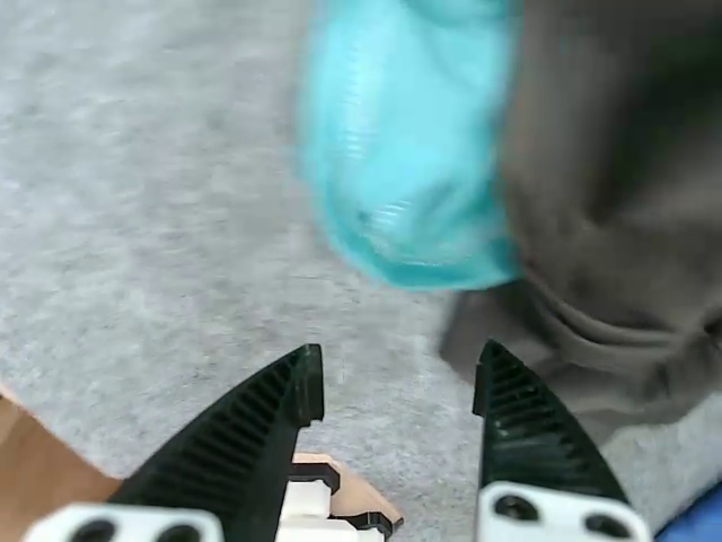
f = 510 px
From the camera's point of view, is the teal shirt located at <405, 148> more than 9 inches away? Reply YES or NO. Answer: NO
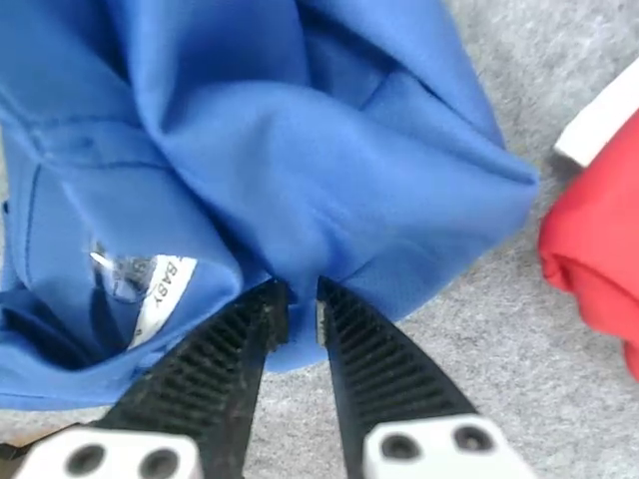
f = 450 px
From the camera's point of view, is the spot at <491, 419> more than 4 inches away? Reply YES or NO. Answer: YES
